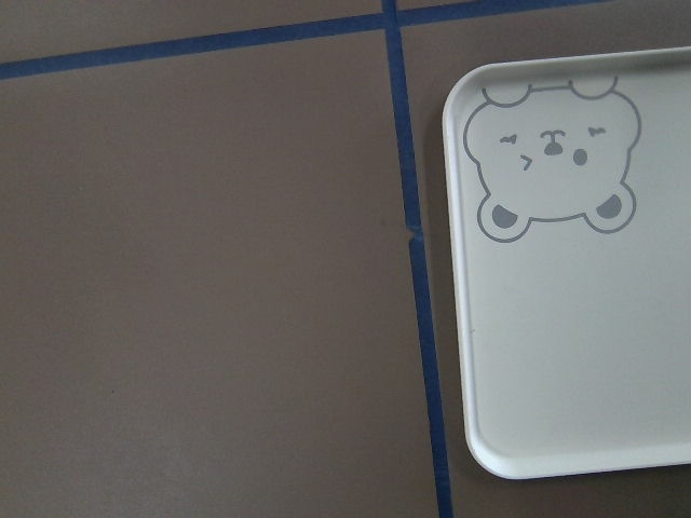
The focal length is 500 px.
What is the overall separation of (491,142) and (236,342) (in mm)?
212

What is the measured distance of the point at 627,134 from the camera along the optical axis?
1.048 ft

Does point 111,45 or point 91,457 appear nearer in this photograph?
point 111,45

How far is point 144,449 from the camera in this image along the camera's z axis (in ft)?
1.125

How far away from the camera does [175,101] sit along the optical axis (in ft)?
1.064

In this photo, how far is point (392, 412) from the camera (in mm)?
338

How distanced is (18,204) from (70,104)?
0.246ft

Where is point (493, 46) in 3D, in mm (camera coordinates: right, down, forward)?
(94, -136, 318)

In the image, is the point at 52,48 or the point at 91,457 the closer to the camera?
the point at 52,48

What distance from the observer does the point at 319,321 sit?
335mm

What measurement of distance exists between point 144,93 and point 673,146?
341mm

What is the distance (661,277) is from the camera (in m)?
0.326

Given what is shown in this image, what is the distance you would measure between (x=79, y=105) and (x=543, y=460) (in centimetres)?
38.4

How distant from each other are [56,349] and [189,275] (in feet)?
0.343

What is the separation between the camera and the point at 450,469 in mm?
340

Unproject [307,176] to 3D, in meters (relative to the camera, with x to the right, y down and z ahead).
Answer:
(-0.025, -0.056, 0.327)

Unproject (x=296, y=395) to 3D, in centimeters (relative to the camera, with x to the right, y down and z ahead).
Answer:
(-3.3, 9.0, 33.9)

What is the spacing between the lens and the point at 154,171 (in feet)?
1.076

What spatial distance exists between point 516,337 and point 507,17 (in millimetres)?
205

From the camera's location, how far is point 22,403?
0.342 m
